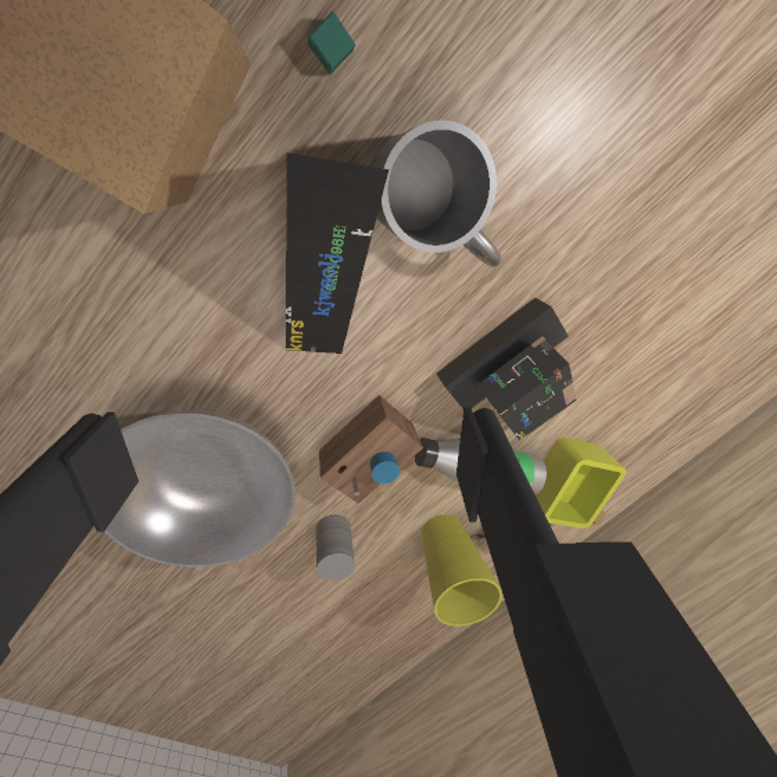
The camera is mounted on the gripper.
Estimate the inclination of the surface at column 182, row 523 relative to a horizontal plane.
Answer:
approximately 46°
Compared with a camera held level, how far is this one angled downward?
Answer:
approximately 61°
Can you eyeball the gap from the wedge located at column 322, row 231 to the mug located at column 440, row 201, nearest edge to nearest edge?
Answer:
approximately 0.4 cm
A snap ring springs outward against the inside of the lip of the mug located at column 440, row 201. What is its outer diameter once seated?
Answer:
approximately 6.7 cm
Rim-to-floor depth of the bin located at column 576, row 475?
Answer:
approximately 3.7 cm
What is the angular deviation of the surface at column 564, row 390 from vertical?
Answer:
approximately 59°
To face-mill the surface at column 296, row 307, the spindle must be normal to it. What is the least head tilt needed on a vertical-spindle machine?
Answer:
approximately 40°
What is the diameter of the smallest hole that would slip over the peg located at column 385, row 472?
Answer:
approximately 2.6 cm
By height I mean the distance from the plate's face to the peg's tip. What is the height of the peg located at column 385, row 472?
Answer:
approximately 1.6 cm
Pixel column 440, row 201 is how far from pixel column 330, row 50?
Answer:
approximately 12.5 cm
